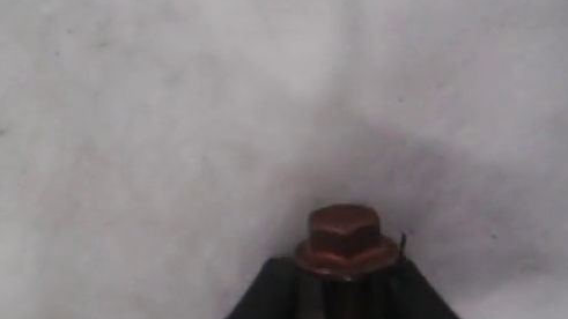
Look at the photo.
Q: What depth does the camera see the bare bolt seen at (344, 245) at, in millimeters?
A: 112mm
Q: Grasp planning: width of the bare bolt seen at (344, 245), in millimeters?
A: 18mm
